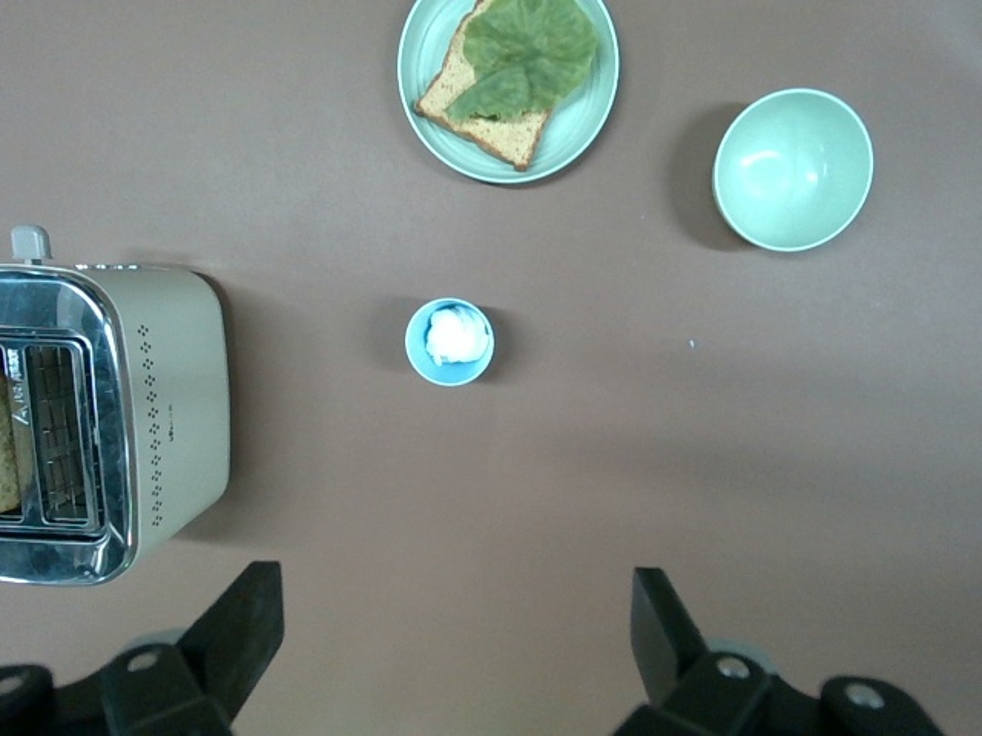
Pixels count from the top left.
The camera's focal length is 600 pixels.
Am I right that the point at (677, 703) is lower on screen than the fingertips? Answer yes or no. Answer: Yes.
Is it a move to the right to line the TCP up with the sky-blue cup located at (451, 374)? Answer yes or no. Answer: no
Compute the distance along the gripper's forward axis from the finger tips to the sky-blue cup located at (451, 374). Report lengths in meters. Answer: I'd say 0.399 m.
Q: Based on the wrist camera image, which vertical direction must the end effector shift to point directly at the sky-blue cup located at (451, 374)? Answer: Move the hand up.
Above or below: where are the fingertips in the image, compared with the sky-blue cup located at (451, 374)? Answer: In the image, the fingertips are below the sky-blue cup located at (451, 374).
